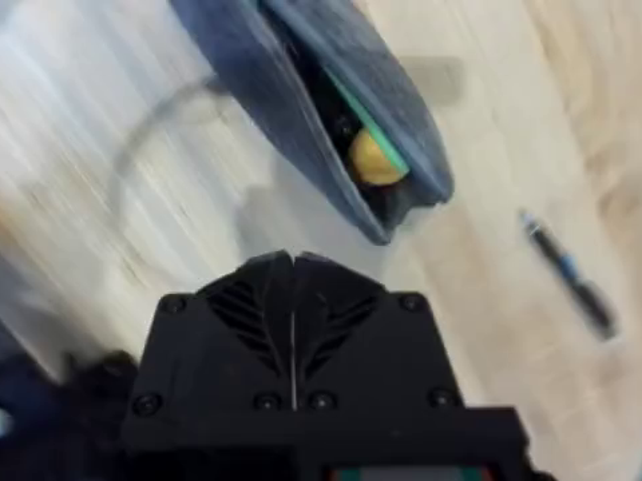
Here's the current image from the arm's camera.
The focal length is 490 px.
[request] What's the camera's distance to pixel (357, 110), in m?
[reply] 0.270 m.
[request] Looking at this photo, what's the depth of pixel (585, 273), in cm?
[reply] 41.0 cm.
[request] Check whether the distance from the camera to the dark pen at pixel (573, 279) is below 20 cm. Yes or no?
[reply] No.
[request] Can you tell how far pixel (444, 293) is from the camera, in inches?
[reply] 15.9 in.
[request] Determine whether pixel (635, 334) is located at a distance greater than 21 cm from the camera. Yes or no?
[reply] Yes.
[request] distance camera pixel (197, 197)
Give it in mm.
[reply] 355 mm.
